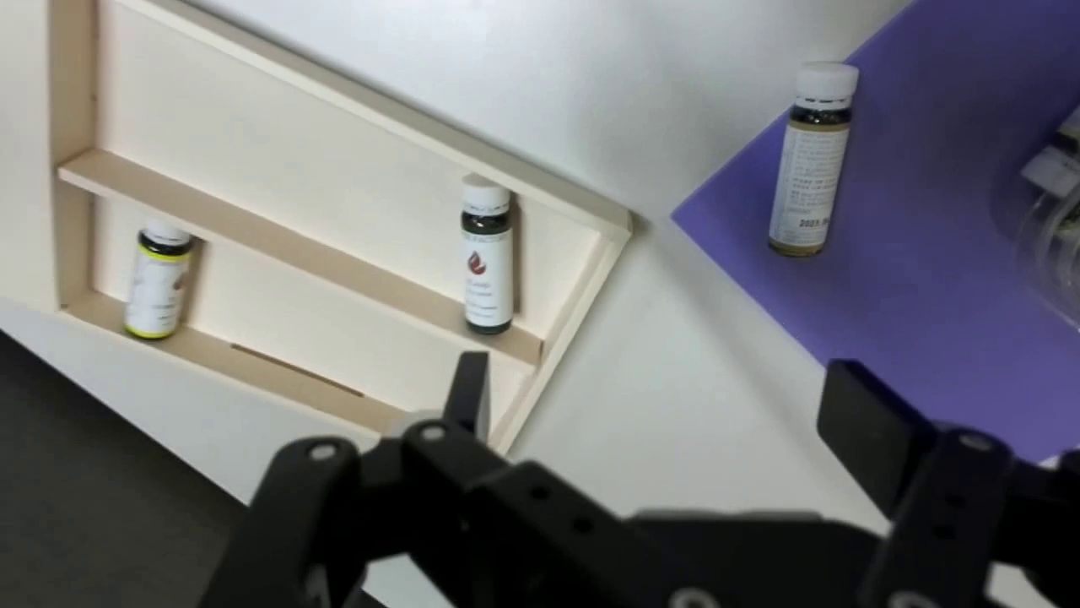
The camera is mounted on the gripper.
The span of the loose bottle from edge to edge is 2.5 centimeters.
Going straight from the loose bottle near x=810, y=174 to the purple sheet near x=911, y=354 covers 12.4 centimeters.
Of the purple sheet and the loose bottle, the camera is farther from the purple sheet.
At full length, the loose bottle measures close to 8.3 centimeters.
